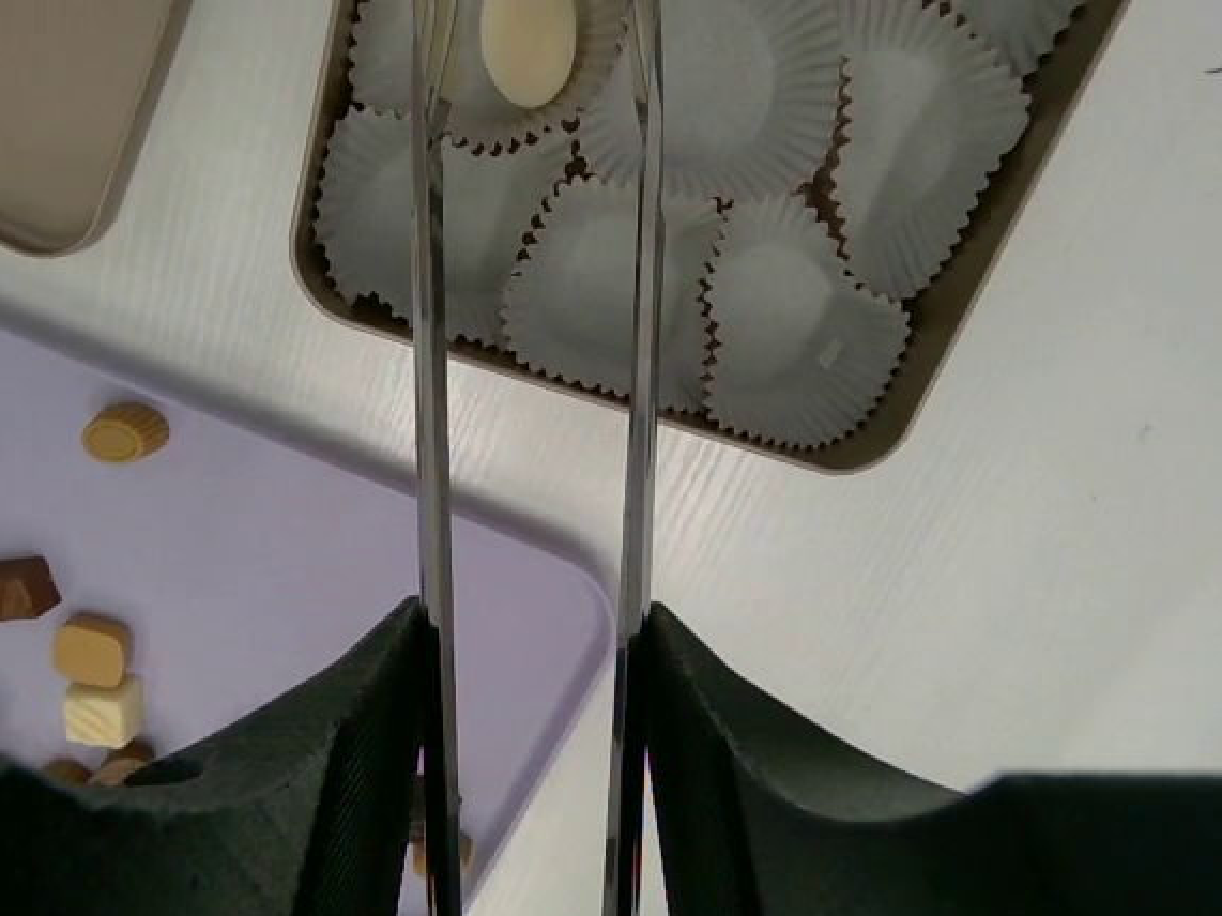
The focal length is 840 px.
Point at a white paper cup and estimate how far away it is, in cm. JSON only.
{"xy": [810, 347], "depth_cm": 28.6}
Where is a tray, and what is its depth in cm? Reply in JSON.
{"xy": [249, 555], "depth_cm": 31.8}
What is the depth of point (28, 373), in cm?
29.0
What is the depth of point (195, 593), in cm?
32.4
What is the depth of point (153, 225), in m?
0.273
